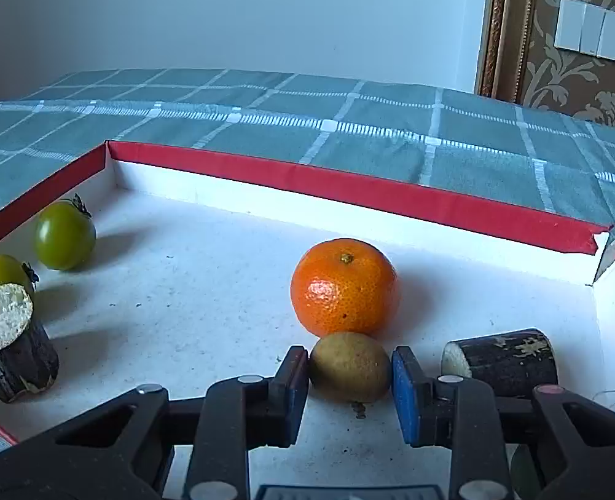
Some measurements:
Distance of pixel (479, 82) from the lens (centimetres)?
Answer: Looks like 65.6 cm.
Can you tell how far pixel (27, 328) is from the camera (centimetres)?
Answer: Depth: 14.9 cm.
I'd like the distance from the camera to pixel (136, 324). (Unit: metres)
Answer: It's about 0.193 m away.
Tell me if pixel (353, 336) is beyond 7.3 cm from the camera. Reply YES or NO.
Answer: YES
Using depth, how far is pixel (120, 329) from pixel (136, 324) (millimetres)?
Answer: roughly 8 mm
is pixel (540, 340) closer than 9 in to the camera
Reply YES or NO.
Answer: YES
